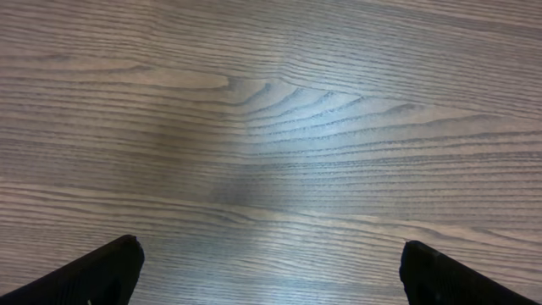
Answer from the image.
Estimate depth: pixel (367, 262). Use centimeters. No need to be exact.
28cm
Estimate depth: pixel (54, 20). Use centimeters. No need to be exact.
25cm
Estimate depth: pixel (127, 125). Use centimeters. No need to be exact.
26cm
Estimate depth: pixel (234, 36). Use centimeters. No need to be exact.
26cm
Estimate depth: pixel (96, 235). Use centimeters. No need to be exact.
26cm
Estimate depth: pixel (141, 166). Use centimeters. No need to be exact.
26cm
